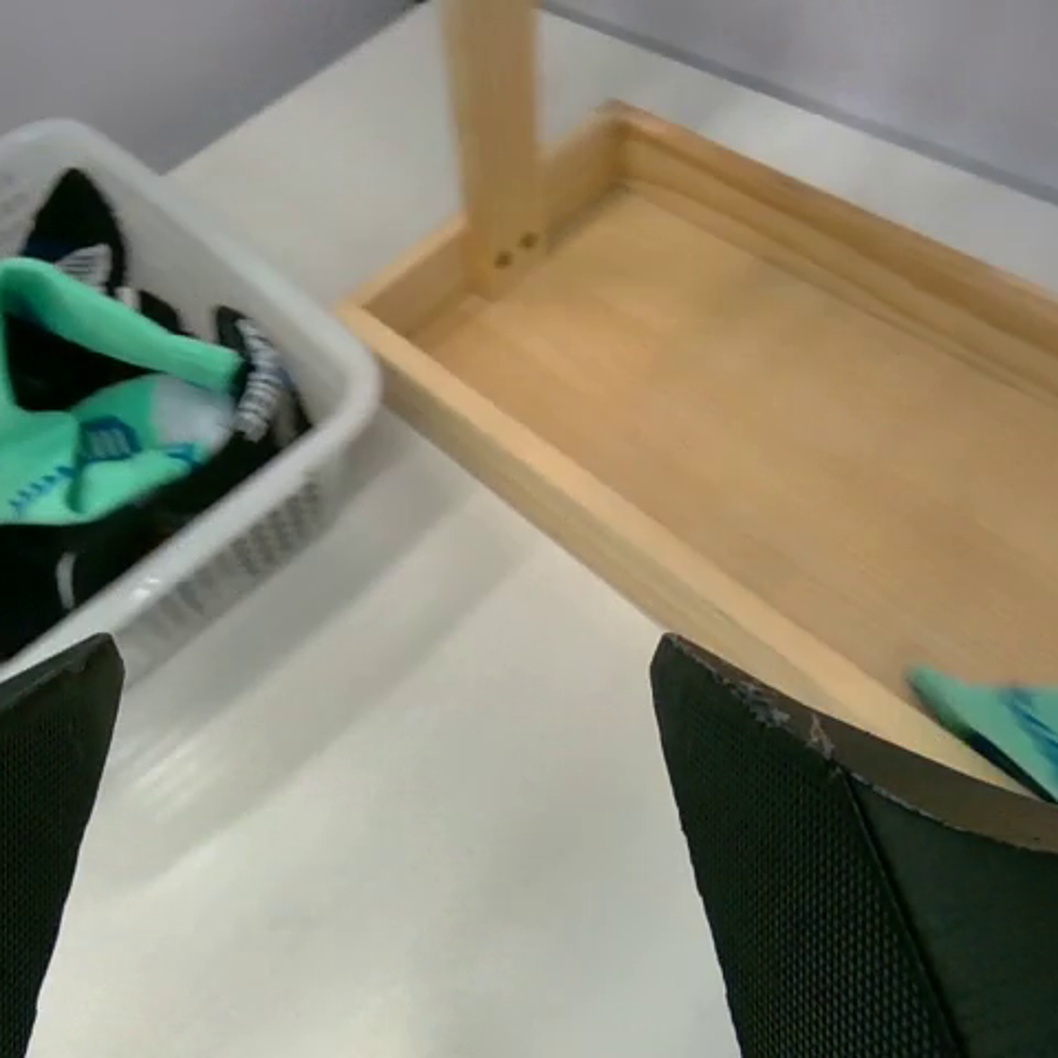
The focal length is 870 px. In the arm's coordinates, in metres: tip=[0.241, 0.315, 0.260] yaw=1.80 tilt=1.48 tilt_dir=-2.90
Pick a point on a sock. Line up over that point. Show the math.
Sock: at (1045, 732)
Going straight down, the gripper lands at: (488, 928)
Gap right in the image ≈ 0.213 m
Gap up in the image ≈ 0.051 m
Image right, in the arm's axes = (cos(yaw), sin(yaw)) = (cos(1.80), sin(1.80)) = (-0.227, 0.974)
Image up, in the arm's axes = (-sin(yaw), cos(yaw)) = (-0.974, -0.227)
Move = gap right × image right + gap up × image up = 0.213 × (-0.227, 0.974) + 0.051 × (-0.974, -0.227) = (-0.098, 0.196) m
New position = tip + move = (0.241, 0.315) + (-0.098, 0.196) = (0.143, 0.511) m
Length of the move = √((-0.098)² + 0.196²) = 0.219 m
Lined up to begin with (within 0.02 m)? 0.219 ≥ 0.02, so no
